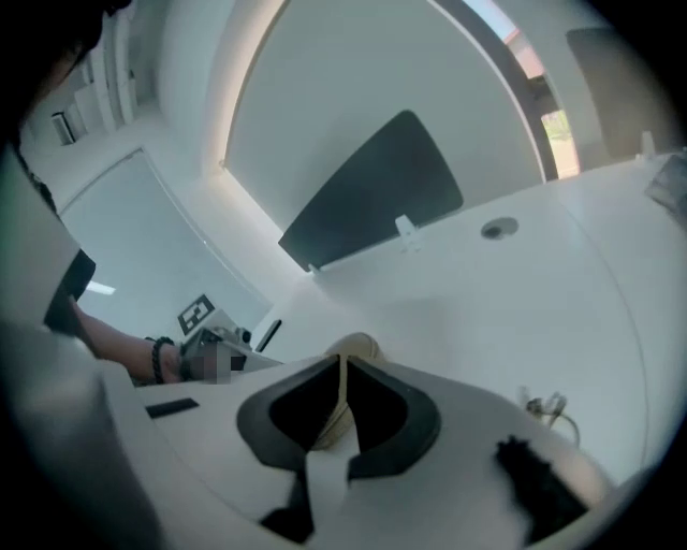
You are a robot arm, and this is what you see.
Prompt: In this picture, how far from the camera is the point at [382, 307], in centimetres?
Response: About 28.9 centimetres.

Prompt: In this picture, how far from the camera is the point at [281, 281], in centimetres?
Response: The camera is 105.8 centimetres from the point at [281, 281].

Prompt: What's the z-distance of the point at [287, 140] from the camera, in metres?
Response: Maybe 0.554 metres.

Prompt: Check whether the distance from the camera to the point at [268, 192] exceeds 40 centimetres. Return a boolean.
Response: True

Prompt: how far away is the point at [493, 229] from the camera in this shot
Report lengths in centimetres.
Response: Looks like 22.0 centimetres.

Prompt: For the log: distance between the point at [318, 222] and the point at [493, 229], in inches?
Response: My estimate is 20.3 inches.

